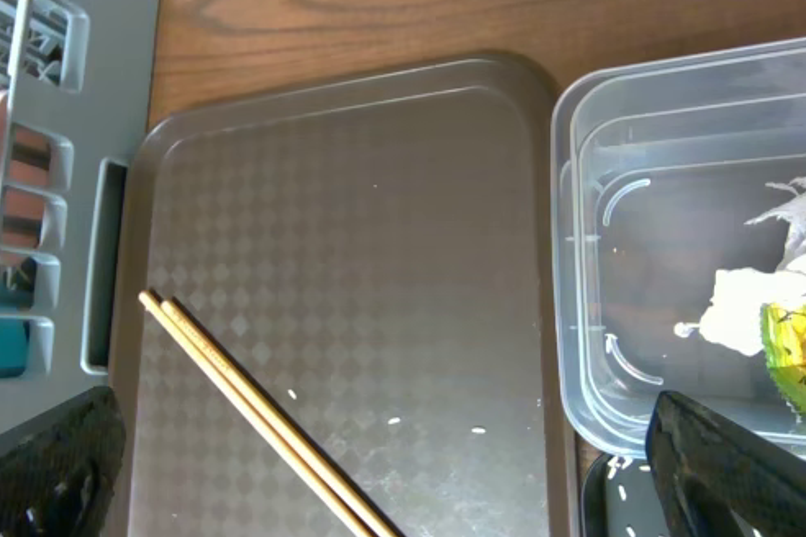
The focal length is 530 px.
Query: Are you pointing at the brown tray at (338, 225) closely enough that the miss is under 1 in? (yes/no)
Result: no
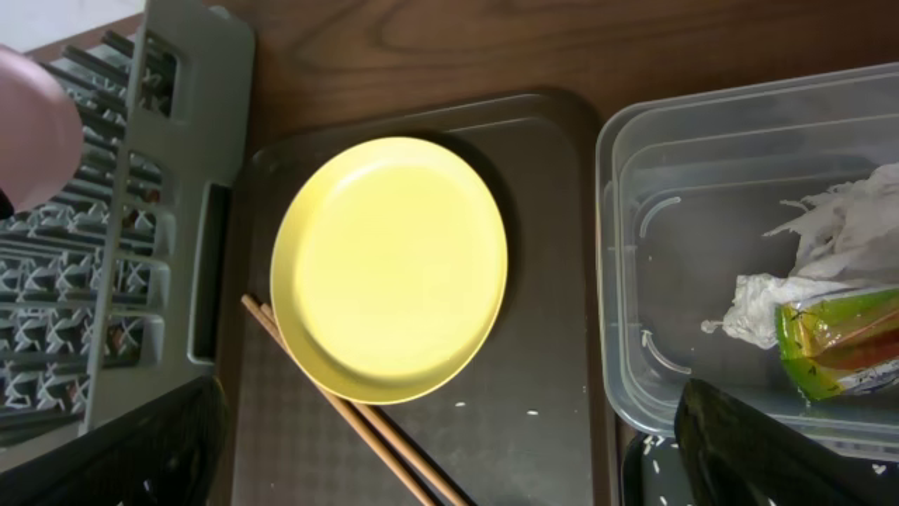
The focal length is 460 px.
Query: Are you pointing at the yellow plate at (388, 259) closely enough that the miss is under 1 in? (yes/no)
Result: no
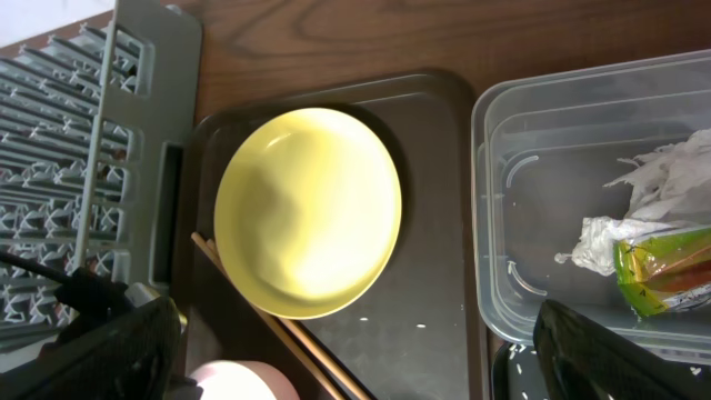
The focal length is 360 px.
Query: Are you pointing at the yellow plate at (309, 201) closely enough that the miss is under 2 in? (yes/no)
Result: no
